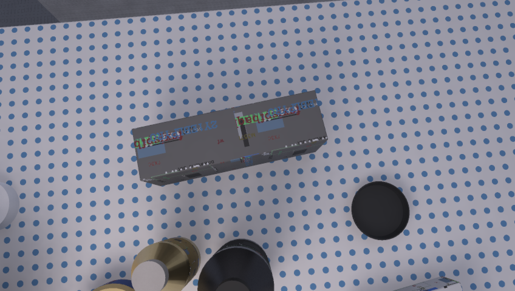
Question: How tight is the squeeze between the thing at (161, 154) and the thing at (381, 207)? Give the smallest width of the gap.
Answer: ~2.8 inches

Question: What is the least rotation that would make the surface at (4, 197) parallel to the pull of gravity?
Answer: ~89°

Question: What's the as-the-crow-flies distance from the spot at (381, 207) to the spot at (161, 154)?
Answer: ~10.8 inches

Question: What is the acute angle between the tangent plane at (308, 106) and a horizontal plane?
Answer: ~0°

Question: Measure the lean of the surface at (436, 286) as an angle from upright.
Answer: ~1°

